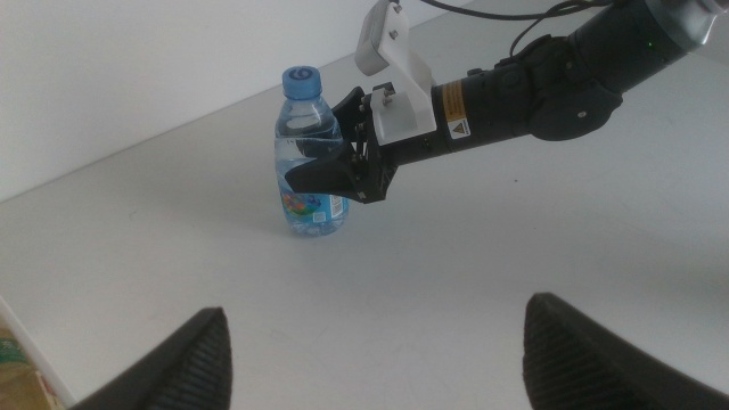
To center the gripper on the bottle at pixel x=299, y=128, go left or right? left
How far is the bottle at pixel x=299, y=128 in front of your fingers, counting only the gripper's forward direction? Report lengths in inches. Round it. 13 inches
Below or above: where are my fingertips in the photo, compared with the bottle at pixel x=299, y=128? below
